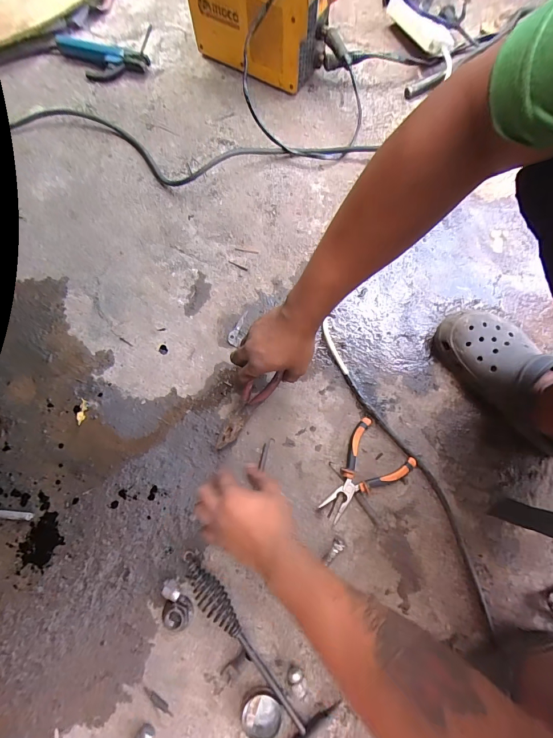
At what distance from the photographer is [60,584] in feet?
1.531

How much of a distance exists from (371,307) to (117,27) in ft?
2.763

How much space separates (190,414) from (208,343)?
0.118m

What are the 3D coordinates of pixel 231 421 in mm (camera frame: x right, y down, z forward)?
(-66, 77, 495)

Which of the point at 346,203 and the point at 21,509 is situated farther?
the point at 21,509

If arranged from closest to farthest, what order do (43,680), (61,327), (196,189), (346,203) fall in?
(346,203), (43,680), (61,327), (196,189)

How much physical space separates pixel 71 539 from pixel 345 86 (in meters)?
0.936

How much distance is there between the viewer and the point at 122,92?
2.286 feet

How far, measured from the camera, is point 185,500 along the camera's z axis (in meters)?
0.492

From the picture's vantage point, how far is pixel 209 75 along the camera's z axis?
2.303ft

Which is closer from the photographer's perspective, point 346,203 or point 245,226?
point 346,203

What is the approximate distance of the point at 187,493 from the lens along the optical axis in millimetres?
495

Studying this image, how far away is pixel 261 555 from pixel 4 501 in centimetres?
41.5

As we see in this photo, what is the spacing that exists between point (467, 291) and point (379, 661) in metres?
0.534

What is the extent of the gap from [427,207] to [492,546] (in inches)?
18.01

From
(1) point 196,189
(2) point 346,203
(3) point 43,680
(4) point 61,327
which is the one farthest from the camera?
(1) point 196,189

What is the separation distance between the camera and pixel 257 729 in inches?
16.37

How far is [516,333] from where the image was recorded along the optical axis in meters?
0.515

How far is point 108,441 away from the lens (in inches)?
20.28

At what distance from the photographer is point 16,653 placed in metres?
0.446

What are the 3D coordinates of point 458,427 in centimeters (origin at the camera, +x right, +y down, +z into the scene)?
(27.3, 8.8, 51.1)

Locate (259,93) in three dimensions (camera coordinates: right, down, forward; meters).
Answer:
(-0.034, -0.557, 0.686)

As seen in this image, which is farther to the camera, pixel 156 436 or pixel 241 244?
pixel 241 244
